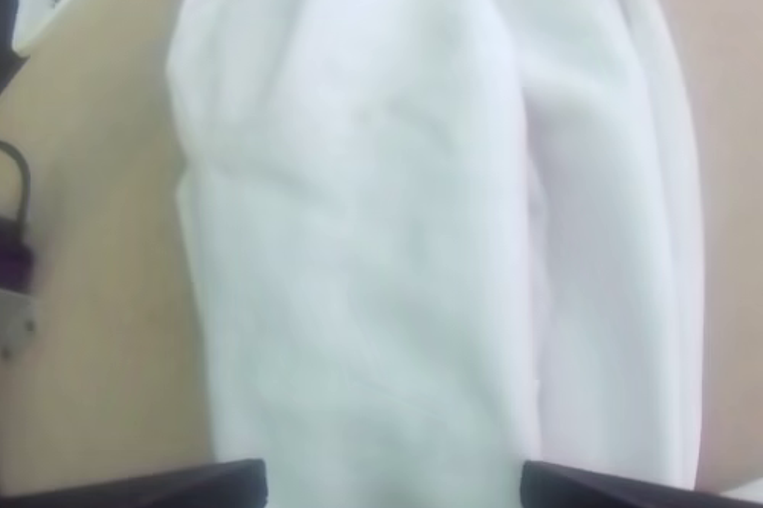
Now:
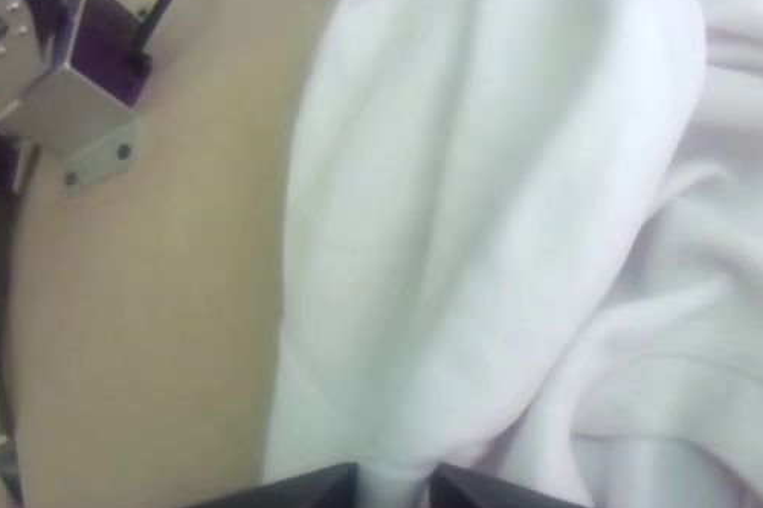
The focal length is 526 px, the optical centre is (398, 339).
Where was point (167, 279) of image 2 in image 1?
[72, 414]
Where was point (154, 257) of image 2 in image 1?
[62, 399]
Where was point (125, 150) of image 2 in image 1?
[30, 324]
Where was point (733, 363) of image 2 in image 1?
[343, 390]
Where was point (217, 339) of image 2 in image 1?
[106, 448]
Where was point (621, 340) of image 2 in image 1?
[258, 397]
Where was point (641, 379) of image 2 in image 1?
[286, 419]
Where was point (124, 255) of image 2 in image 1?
[46, 402]
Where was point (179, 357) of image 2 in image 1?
[90, 466]
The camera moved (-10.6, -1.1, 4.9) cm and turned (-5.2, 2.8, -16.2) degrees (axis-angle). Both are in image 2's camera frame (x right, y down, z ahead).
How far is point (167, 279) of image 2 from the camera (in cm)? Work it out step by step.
Same point in image 1: (72, 414)
Lens distortion: too large to triangulate
Depth by eye ≈ 20.1 cm
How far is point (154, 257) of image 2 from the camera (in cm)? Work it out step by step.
Same point in image 1: (62, 399)
Lens distortion: too large to triangulate
Depth by eye ≈ 20.4 cm
